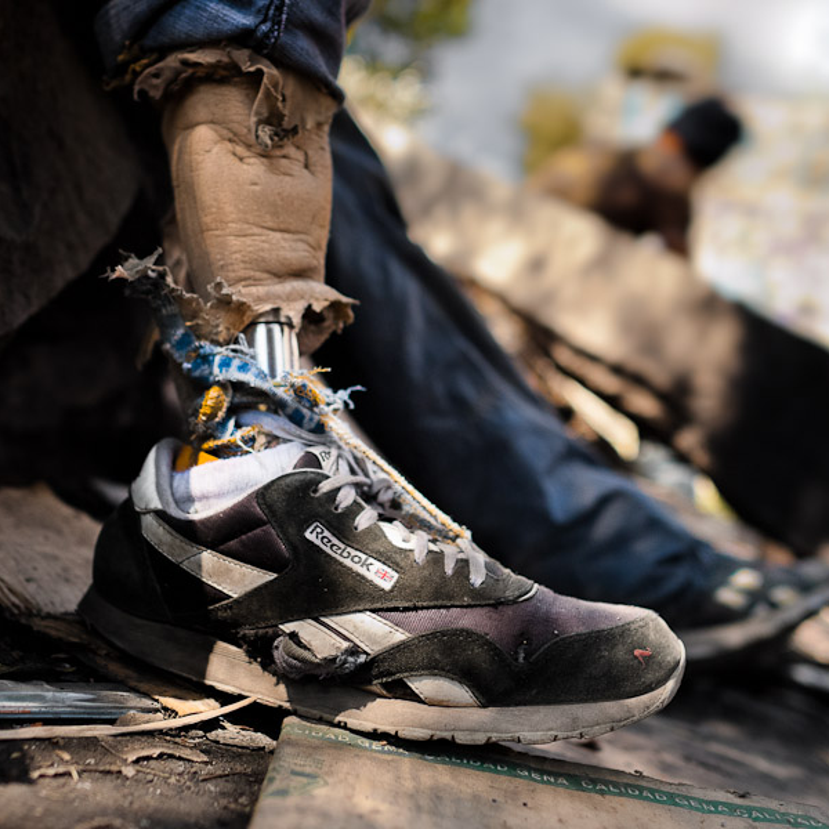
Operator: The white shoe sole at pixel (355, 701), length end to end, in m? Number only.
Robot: 0.275
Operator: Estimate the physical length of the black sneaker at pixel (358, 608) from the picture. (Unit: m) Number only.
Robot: 0.275
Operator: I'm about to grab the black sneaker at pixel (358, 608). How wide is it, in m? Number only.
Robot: 0.116
